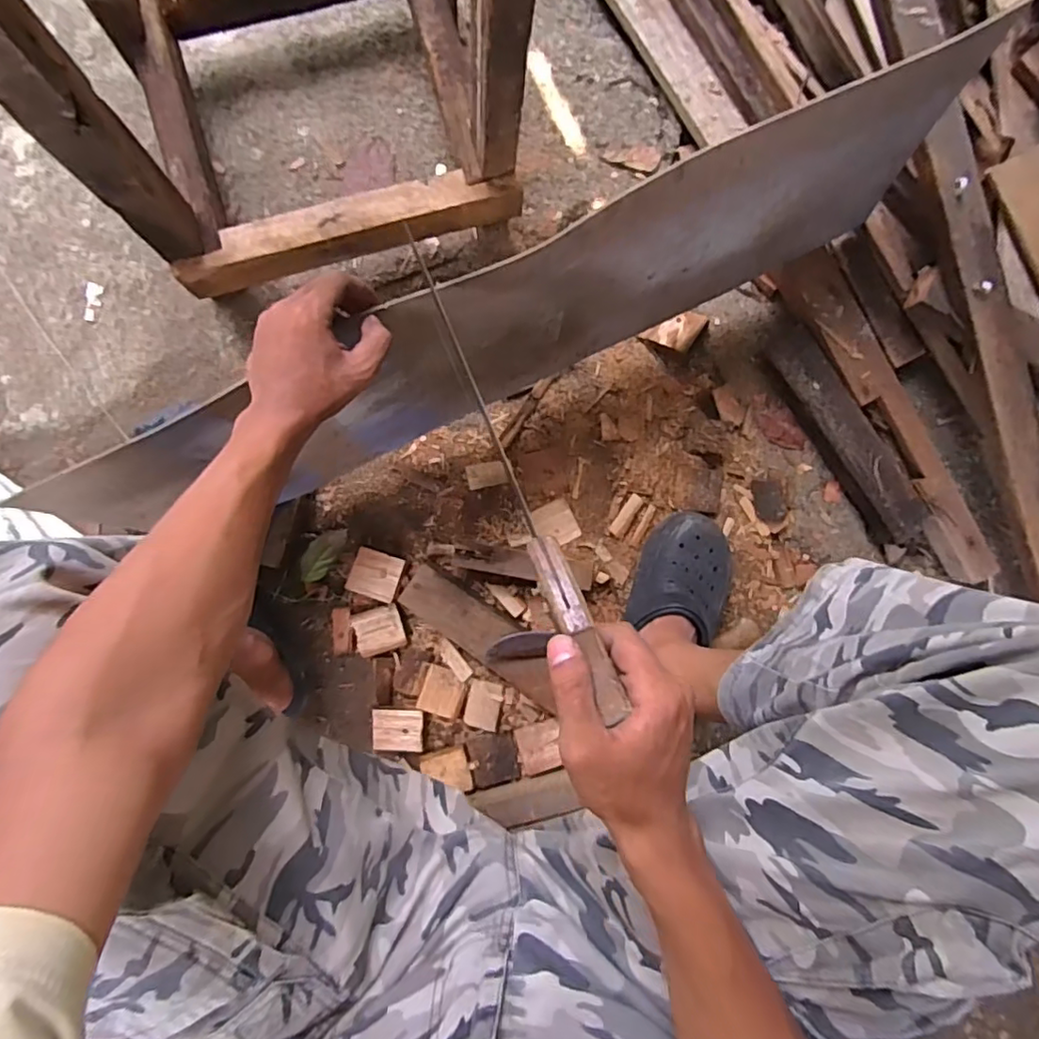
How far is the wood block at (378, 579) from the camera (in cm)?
77.8
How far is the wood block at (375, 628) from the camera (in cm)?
79.0
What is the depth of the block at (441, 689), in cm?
78.4
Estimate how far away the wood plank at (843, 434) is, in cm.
78.7
